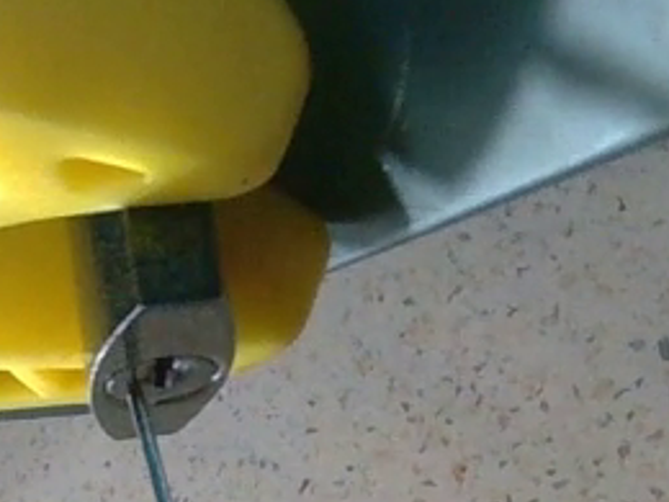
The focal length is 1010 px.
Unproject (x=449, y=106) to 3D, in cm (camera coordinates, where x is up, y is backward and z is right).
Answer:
(1.1, -8.0, 0.9)

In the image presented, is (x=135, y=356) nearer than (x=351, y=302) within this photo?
Yes

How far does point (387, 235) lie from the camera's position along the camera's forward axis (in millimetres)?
99

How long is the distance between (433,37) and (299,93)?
0.048 ft

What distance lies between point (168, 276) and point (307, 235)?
0.021m

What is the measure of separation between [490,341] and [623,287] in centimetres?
3.2

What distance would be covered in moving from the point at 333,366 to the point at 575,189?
2.95 inches

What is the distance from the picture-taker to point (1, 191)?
77 millimetres

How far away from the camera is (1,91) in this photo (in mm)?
70

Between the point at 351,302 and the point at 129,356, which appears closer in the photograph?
the point at 129,356

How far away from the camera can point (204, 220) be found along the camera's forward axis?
87mm

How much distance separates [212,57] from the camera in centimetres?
8.2

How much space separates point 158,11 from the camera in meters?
0.079

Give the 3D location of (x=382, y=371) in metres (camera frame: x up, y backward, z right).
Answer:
(-0.030, -0.251, 0.011)

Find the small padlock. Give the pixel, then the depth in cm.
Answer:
(155, 325), 8.7 cm

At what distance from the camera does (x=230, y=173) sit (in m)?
0.084

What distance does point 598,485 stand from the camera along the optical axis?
0.204 m
